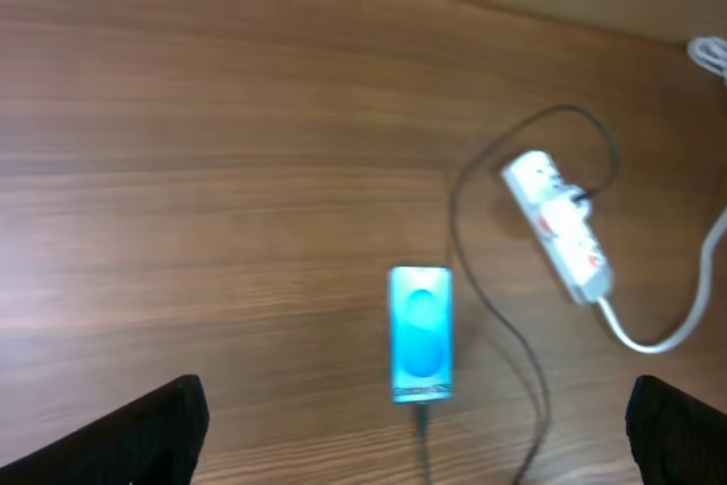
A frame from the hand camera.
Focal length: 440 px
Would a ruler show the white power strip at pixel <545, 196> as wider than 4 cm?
yes
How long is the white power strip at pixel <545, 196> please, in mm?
208 mm
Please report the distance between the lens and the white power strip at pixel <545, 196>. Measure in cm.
53.6 cm
